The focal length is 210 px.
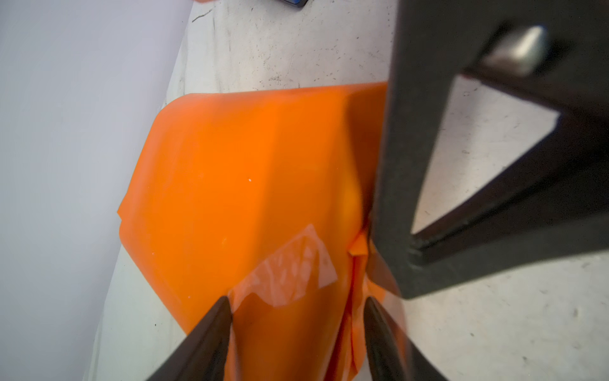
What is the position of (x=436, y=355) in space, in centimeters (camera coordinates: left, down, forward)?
(-7.2, 8.2, 11.3)

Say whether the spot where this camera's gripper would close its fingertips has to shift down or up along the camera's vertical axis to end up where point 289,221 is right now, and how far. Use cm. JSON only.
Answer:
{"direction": "up", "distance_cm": 3.9}

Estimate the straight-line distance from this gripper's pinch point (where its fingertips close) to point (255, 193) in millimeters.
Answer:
52

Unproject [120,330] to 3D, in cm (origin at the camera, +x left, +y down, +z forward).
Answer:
(27.0, 20.1, 32.3)

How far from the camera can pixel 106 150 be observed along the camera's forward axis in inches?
14.65

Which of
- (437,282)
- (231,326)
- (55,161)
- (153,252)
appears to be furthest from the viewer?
(55,161)

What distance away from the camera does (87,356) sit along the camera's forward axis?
377 millimetres

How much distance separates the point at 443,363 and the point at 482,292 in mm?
40

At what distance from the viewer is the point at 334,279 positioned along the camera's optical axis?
0.07m

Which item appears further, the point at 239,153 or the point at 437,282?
the point at 239,153

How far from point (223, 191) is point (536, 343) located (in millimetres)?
158

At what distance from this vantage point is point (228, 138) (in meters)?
0.12

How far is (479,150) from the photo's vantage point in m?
0.12

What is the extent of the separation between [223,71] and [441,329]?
1.137ft

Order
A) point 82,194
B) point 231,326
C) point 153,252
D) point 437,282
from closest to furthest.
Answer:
point 437,282 < point 231,326 < point 153,252 < point 82,194

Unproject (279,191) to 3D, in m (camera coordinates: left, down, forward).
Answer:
(0.008, 0.001, 0.089)

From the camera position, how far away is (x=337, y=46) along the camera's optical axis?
194 mm

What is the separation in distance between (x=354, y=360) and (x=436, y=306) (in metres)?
0.06

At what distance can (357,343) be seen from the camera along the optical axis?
0.272 feet

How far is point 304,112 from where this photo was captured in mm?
87

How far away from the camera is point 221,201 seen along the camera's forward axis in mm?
112

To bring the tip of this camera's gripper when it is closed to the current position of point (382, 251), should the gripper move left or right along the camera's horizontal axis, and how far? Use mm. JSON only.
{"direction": "right", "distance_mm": 26}

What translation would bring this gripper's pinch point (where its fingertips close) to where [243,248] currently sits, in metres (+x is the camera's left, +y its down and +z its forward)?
(0.024, -0.026, 0.002)

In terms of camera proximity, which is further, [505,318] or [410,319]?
[410,319]

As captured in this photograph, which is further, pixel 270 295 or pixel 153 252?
pixel 153 252

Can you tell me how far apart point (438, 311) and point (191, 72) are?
0.43 metres

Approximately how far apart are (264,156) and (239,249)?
0.04 m
